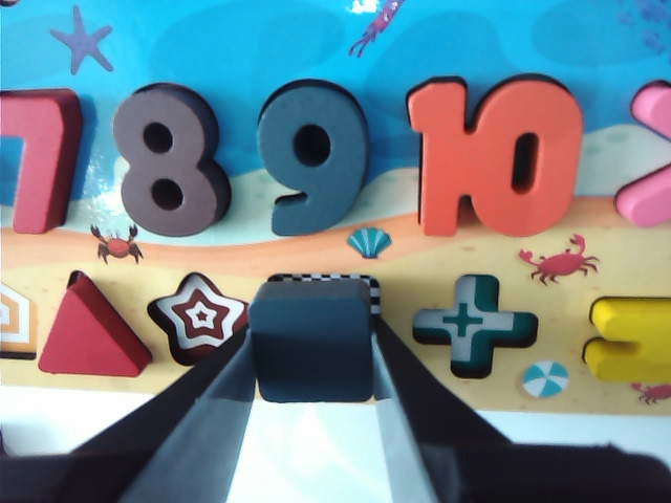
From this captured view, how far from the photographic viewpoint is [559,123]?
0.362 feet

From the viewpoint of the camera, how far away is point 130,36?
0.120 m

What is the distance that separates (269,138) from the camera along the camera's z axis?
0.389 ft

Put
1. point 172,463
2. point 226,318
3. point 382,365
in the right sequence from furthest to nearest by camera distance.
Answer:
point 226,318 → point 382,365 → point 172,463

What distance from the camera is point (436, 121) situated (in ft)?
0.371

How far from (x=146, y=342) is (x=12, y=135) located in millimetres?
72

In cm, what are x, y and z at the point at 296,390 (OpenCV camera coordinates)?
(-1.1, 3.4, 11.7)

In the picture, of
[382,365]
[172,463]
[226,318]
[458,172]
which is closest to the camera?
[172,463]

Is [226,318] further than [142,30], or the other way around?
[226,318]

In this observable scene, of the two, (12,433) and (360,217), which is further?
(12,433)

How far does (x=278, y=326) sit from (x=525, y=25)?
0.090 metres

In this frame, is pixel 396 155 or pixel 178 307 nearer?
pixel 396 155

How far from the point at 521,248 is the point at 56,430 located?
0.177 meters

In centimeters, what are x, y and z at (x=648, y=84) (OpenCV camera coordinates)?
(7.2, -3.9, 11.2)

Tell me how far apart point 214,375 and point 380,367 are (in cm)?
3.3

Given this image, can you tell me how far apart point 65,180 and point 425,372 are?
0.368 feet

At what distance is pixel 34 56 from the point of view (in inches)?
4.93

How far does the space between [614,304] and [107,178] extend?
146mm

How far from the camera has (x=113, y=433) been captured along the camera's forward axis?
0.066 metres

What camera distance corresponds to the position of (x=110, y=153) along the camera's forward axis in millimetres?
133

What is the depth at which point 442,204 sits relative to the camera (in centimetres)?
12.0

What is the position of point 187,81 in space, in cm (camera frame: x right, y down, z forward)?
(-4.0, -4.3, 12.3)

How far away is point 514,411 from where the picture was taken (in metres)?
0.153
